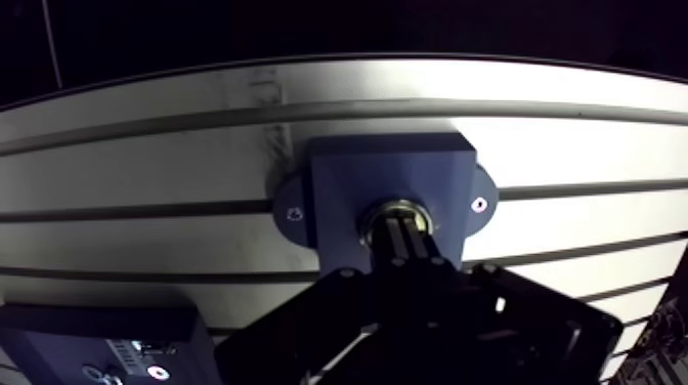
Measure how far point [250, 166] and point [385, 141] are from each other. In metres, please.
Roughly 0.068 metres.
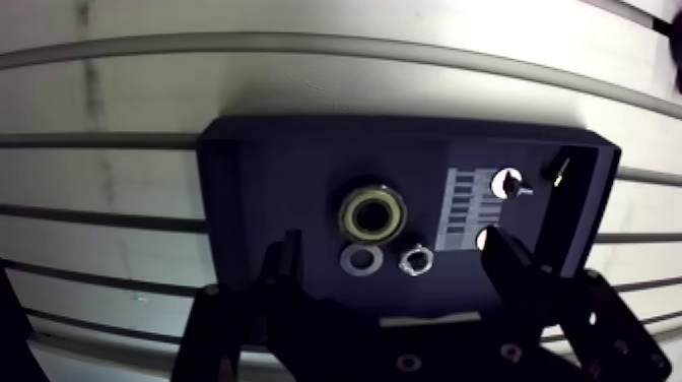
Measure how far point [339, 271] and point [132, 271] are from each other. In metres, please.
Roughly 0.132 metres.
